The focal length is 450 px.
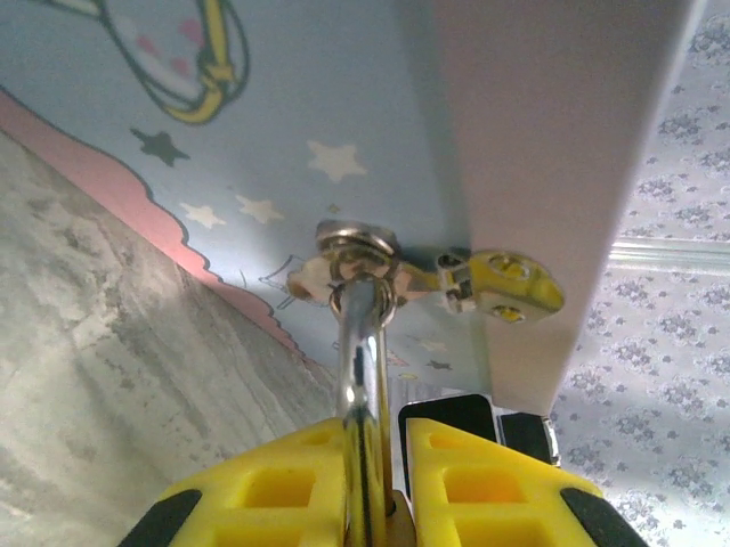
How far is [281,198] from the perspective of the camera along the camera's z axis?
62 millimetres

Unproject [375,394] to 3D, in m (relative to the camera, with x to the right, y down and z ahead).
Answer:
(0.001, 0.018, 0.066)

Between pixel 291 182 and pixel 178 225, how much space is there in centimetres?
2.8

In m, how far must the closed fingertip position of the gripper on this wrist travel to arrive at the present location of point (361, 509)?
0.030

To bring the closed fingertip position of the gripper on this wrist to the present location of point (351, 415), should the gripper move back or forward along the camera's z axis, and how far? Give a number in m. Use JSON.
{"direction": "back", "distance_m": 0.028}

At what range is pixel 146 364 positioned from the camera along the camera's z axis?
8.4cm

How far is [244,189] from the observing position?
62mm

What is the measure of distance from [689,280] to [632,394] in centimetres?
23.2

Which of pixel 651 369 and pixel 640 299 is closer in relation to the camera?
pixel 651 369

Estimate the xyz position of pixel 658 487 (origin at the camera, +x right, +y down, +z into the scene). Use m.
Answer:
(0.395, 0.292, 0.607)

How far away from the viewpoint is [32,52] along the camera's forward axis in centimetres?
4.7

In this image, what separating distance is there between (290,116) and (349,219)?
0.74 inches

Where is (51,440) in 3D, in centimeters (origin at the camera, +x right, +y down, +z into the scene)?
(-4.9, 2.6, 6.8)

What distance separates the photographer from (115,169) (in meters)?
0.062

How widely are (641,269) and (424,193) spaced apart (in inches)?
33.97

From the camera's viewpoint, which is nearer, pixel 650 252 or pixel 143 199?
pixel 143 199

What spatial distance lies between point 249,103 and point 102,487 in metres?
0.071

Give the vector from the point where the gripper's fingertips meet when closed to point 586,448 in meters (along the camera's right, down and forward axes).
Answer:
(0.317, 0.222, 0.561)

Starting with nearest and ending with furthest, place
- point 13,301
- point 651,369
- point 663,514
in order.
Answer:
1. point 13,301
2. point 663,514
3. point 651,369

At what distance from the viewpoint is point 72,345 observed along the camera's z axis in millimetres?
70

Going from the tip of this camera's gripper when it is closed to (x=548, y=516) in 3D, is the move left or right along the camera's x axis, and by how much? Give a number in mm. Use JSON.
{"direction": "right", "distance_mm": 21}

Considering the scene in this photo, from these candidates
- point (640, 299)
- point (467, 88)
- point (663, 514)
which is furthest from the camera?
point (640, 299)

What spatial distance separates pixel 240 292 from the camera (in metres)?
0.098

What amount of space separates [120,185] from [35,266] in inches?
0.65

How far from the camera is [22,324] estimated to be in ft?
0.206

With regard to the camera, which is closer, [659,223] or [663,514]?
[663,514]

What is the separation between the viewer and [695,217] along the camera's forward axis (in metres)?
0.701
